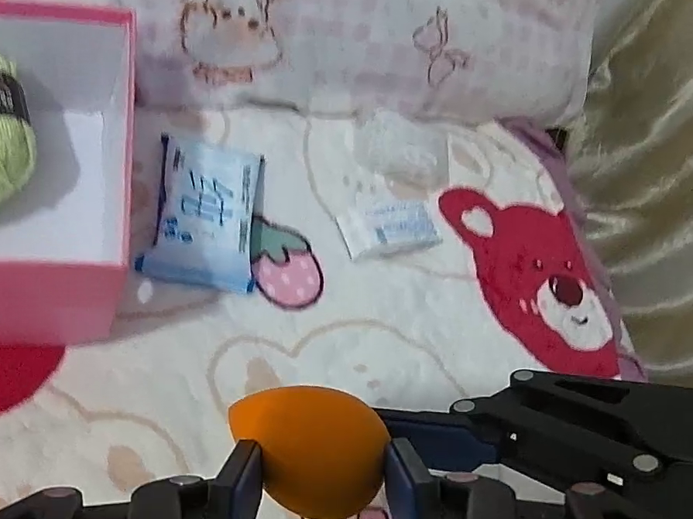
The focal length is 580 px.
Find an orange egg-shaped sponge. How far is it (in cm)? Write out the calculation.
Location: (322, 441)
Endpoints: (283, 387), (357, 512)
Size in pixels = √((357 − 283)² + (512 − 387)²) = 145 px
Actual size ≈ 4.0 cm
Distance from the camera = focal length × actual size / size in pixels = 580 × 4.0 / 145 = 16.0 cm
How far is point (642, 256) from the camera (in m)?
0.826
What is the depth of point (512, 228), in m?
0.565
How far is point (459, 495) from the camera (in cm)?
10.6
